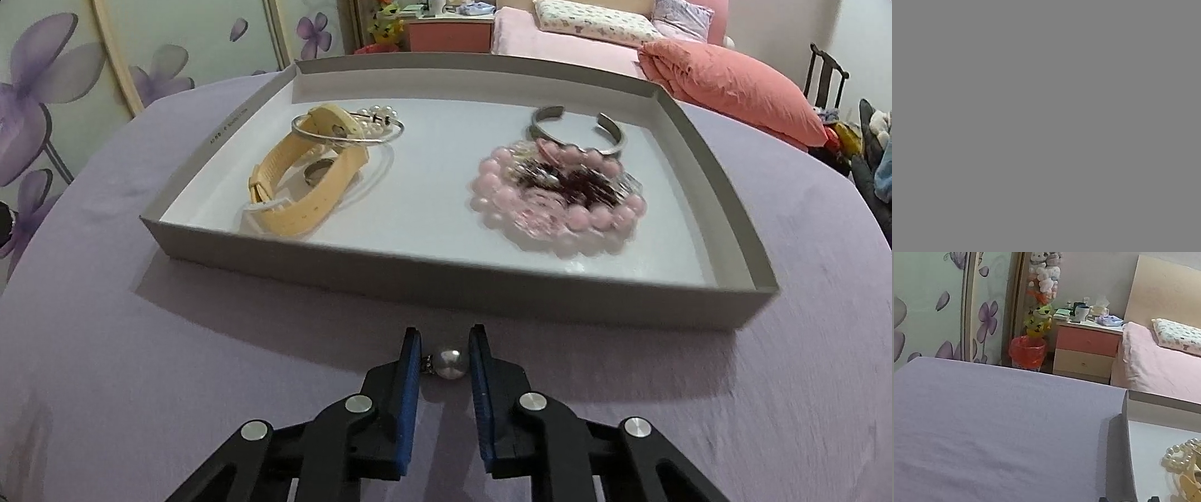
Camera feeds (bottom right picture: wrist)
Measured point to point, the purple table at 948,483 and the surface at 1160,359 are 1.46 metres apart.
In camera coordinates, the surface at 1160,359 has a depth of 1.49 metres.
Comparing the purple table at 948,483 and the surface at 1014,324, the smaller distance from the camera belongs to the purple table at 948,483.
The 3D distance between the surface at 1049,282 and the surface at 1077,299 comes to 0.31 metres.
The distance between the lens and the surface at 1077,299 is 2.19 metres.
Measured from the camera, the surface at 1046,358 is 2.17 metres away.
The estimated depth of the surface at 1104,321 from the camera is 2.00 metres.
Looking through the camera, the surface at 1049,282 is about 2.00 metres away.
